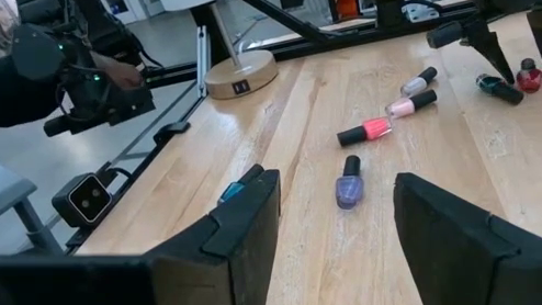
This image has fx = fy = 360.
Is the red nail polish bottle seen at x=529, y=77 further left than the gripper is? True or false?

False.

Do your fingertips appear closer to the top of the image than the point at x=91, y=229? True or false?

True.

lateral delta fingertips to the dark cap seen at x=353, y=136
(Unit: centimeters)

5.0 right

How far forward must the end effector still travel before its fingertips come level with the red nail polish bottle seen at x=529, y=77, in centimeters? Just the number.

29.3

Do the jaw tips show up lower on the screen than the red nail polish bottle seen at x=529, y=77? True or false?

True.

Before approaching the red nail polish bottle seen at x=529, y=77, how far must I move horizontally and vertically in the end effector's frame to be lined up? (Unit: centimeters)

24.6 right / 3.4 down

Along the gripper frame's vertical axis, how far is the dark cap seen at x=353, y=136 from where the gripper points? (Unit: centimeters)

9.9 down

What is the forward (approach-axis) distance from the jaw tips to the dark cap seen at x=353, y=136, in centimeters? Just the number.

27.7

